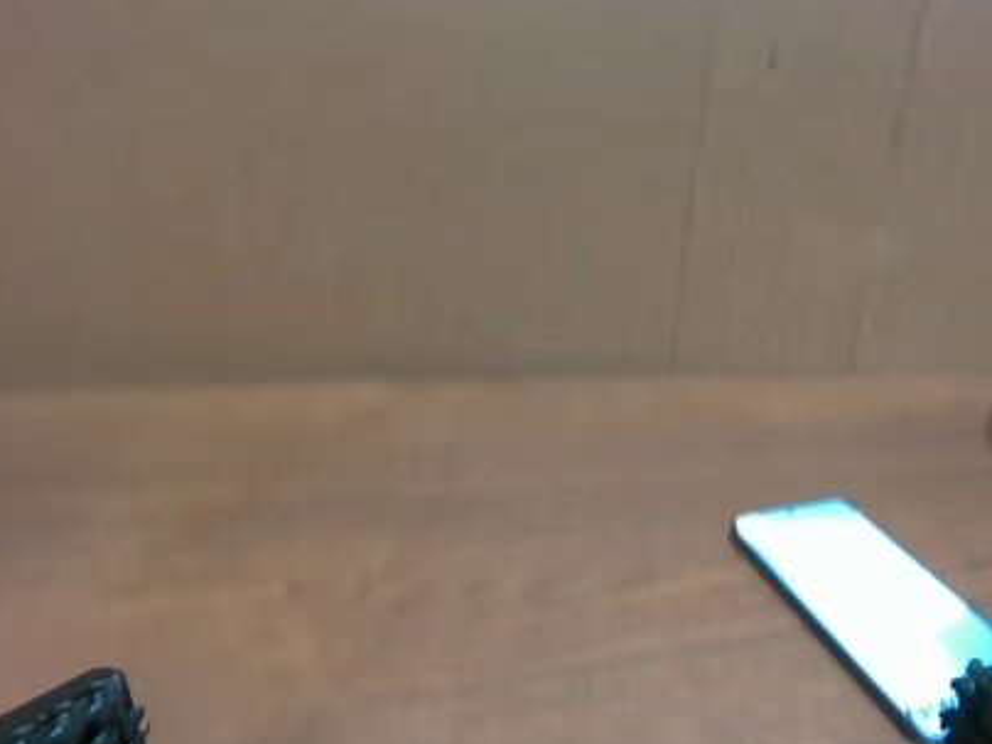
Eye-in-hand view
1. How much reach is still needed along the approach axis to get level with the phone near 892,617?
Roughly 22cm.
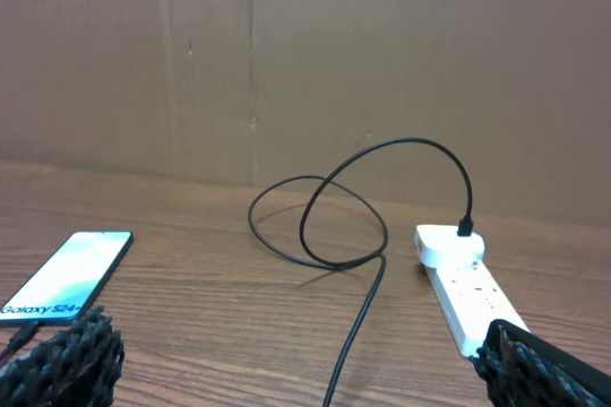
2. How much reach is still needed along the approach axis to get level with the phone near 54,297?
Roughly 21cm.
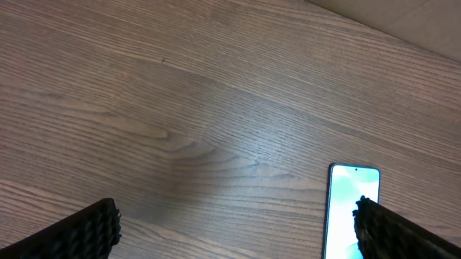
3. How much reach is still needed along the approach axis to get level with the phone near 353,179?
Roughly 20cm.
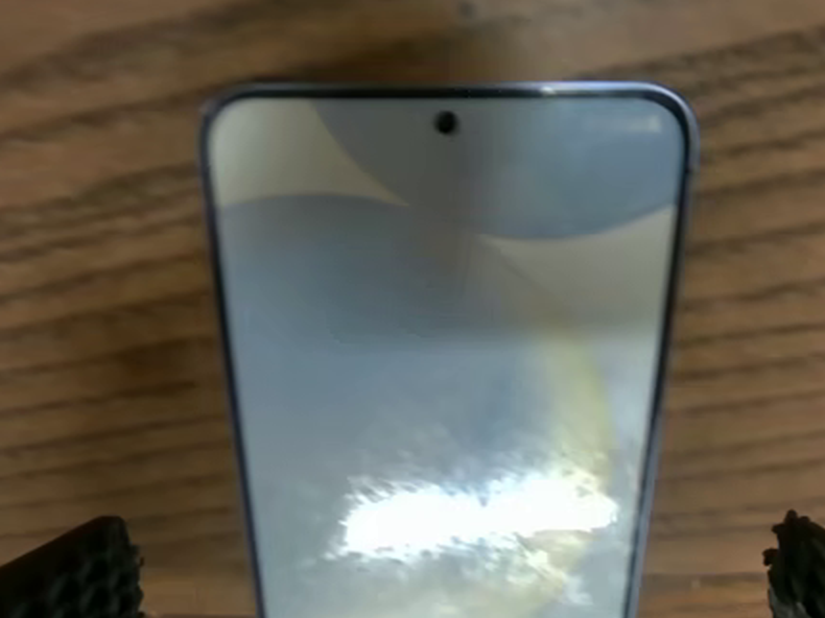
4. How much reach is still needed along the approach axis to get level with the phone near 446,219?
Roughly 3cm.
